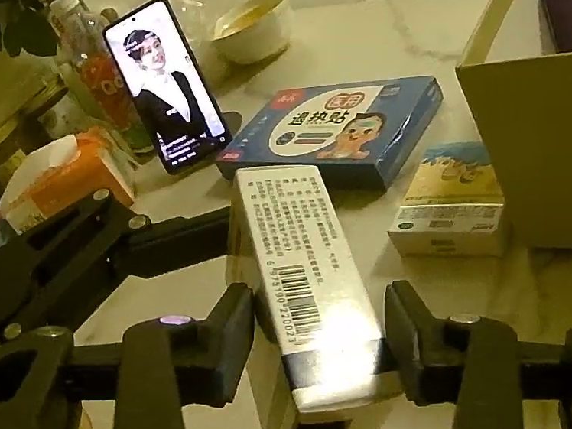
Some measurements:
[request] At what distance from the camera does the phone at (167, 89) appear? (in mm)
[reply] 538
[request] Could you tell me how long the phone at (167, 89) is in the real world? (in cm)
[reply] 16.3
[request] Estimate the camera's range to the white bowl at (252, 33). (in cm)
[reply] 65.4
